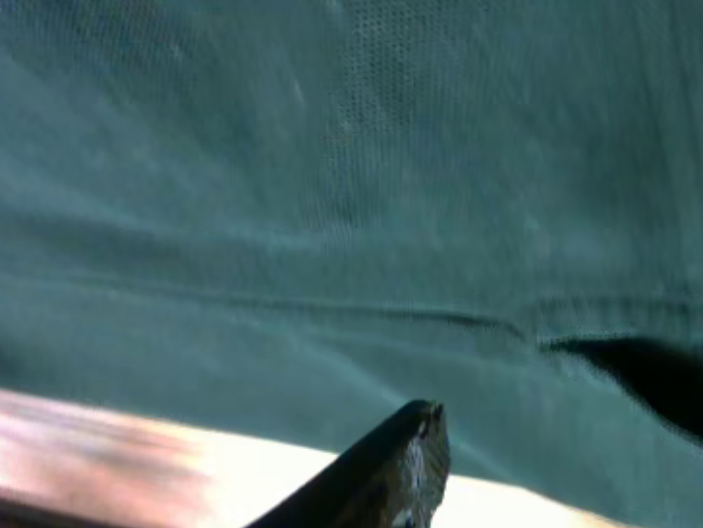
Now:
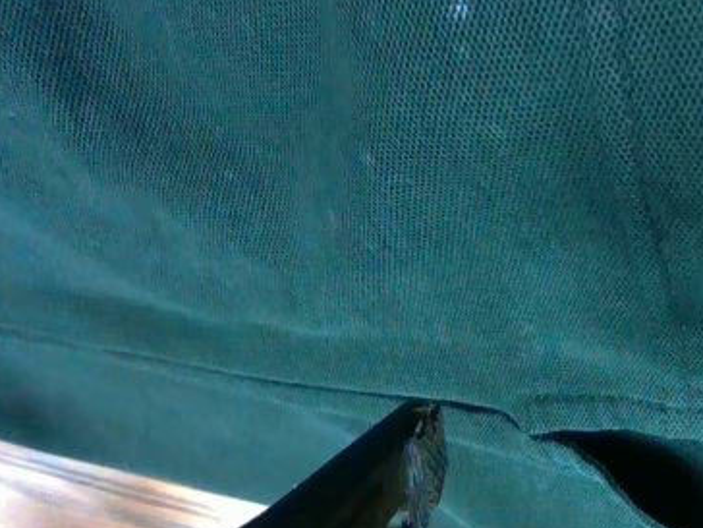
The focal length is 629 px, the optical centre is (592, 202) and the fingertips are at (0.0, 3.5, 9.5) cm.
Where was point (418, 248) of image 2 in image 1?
[401, 125]
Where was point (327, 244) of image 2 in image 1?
[296, 128]
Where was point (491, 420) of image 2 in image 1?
[492, 333]
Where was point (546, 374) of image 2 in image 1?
[552, 276]
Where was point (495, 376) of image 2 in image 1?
[495, 281]
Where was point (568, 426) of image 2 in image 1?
[579, 332]
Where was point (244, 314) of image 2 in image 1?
[213, 224]
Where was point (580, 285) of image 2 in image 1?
[591, 163]
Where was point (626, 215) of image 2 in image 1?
[650, 61]
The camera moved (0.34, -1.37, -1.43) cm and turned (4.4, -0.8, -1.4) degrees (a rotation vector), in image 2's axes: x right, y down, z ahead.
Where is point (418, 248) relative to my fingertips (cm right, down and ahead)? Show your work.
In image 1: (401, 125)
Lens distortion: small
Corrected for the turn = (401, 125) rotated by (-4.4, 0.8, 1.4) degrees = (413, 169)
Parallax in y = 169 - 248 = -79 px
Pixels from centre = 169 - 202 = -33 px
Depth = (focal length · move down - pixels from centre · move ahead) / parallax = (629 · (-1.37) - (-33) · (-1.43)) / (-79) = (-861.73 - 47.19) / (-79) = -908.92 / (-79) = 11.5 cm
Right of the camera = (x - centre x) · depth / focal length = (418 - 592) · 11.5 / 629 = -3.2 cm
Down from the camera = (y - centre y) · depth / focal length = (248 - 202) · 11.5 / 629 = 0.8 cm
From the fingertips = (right, down, depth) - fingertips = (-3.2, 0.8, 11.5) - (0.0, 3.5, 9.5) = (-3.2, -2.7, 2.0) cm
Would closing now pinch that exact spot? no
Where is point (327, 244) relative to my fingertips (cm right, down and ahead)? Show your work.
In image 1: (296, 128)
Lens distortion: small
Corrected for the turn = (296, 128) rotated by (-4.4, 0.8, 1.4) degrees = (310, 170)
Parallax in y = 170 - 244 = -74 px
Pixels from centre = 170 - 202 = -32 px
Depth = (focal length · move down - pixels from centre · move ahead) / parallax = (629 · (-1.37) - (-32) · (-1.43)) / (-74) = (-861.73 - 45.76) / (-74) = -907.49 / (-74) = 12.3 cm
Right of the camera = (x - centre x) · depth / focal length = (327 - 592) · 12.3 / 629 = -5.2 cm
Down from the camera = (y - centre y) · depth / focal length = (244 - 202) · 12.3 / 629 = 0.8 cm
From the fingertips = (right, down, depth) - fingertips = (-5.2, 0.8, 12.3) - (0.0, 3.5, 9.5) = (-5.2, -2.7, 2.8) cm
Would closing now pinch that exact spot? no
